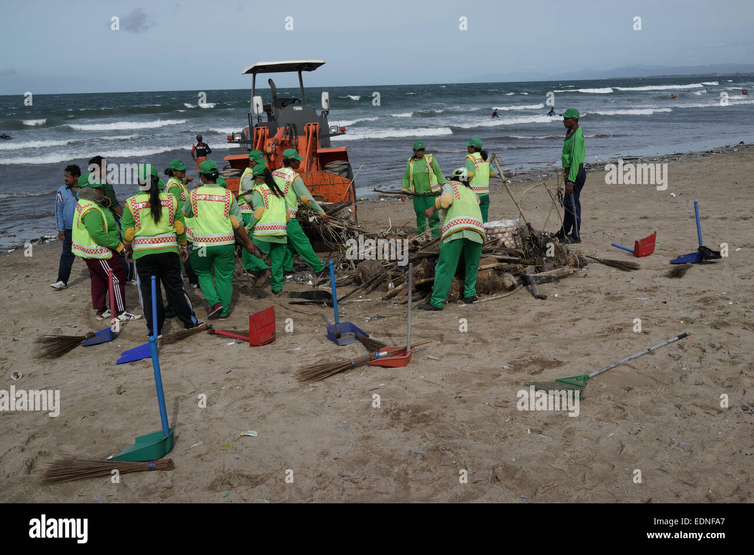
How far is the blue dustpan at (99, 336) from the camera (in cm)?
598.4
